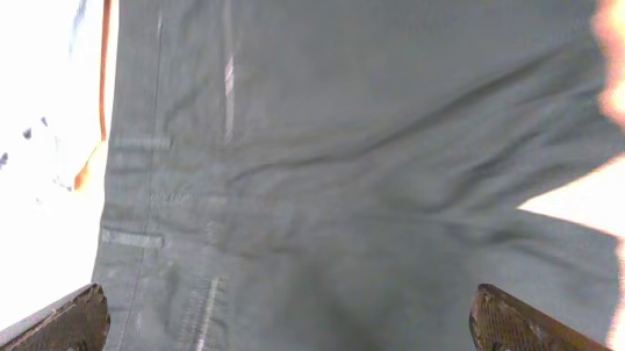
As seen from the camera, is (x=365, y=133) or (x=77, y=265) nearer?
(x=77, y=265)

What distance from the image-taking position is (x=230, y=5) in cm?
35.2

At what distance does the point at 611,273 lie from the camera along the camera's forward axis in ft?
1.427

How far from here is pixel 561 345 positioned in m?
0.067

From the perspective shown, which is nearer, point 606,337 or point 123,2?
point 123,2

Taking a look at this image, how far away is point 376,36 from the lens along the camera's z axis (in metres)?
0.389

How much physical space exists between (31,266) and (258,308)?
0.187m

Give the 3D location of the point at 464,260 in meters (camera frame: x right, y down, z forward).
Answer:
(0.152, 0.086, 0.388)

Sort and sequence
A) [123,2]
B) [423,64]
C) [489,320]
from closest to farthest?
1. [489,320]
2. [123,2]
3. [423,64]

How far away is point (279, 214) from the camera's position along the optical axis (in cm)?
34.4

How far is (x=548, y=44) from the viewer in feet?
1.464

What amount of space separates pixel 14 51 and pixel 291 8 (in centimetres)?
23.7

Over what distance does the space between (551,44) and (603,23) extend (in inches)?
3.41

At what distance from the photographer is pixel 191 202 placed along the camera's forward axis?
32.5 centimetres

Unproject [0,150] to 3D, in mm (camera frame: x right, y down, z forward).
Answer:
(-222, -18, 253)

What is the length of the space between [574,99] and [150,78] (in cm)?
46.3

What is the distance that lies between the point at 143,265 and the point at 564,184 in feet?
1.453

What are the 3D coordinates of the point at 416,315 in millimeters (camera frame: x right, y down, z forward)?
(99, 134, 369)

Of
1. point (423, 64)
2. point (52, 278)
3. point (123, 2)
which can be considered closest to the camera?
point (52, 278)

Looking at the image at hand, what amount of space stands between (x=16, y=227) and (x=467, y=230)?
0.409 metres

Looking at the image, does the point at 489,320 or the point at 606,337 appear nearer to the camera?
the point at 489,320

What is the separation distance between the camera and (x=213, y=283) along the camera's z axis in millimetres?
323

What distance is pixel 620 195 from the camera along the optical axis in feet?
1.477
